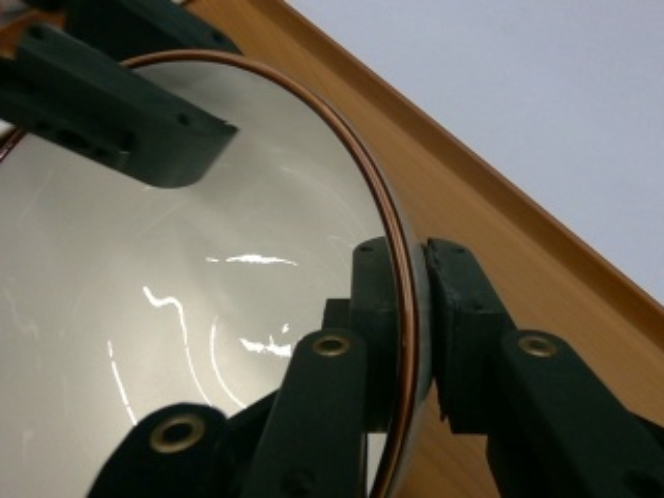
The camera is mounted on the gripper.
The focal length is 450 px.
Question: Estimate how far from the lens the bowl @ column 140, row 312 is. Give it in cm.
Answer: 15.0

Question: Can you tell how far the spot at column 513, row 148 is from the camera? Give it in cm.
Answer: 20.4

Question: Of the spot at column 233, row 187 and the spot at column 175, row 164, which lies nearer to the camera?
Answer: spot at column 175, row 164

